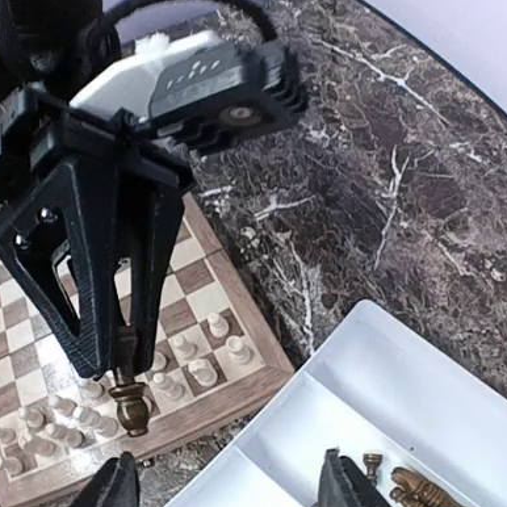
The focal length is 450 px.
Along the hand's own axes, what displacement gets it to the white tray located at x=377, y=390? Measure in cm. right: 12.4 cm, then down: 16.9 cm, then forward: 20.4 cm
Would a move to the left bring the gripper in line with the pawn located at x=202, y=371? yes
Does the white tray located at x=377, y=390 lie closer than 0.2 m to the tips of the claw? no
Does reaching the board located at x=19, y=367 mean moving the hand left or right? left
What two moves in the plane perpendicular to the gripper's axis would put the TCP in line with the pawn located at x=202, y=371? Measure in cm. left: 2.1 cm, then down: 15.7 cm
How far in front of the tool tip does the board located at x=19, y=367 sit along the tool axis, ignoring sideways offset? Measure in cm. about 24.1 cm
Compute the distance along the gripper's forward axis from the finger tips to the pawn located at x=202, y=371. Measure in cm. about 22.0 cm
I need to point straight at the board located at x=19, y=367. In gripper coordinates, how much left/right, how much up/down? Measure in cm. left: 20.1 cm, then down: 18.1 cm
